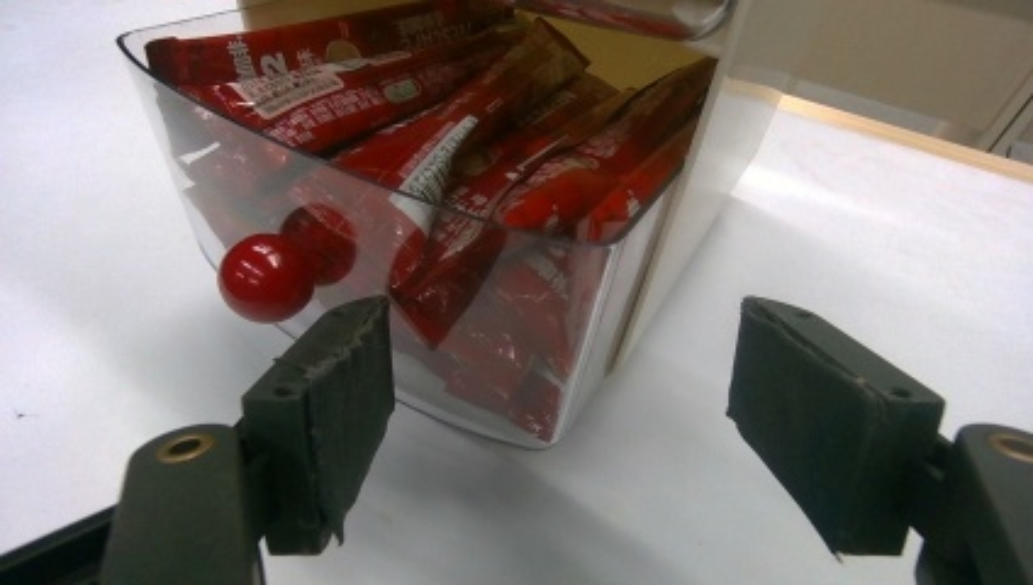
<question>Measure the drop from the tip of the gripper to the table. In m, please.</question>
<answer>0.049 m</answer>
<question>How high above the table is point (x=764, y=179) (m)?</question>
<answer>0.000 m</answer>
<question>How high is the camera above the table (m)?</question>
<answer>0.129 m</answer>
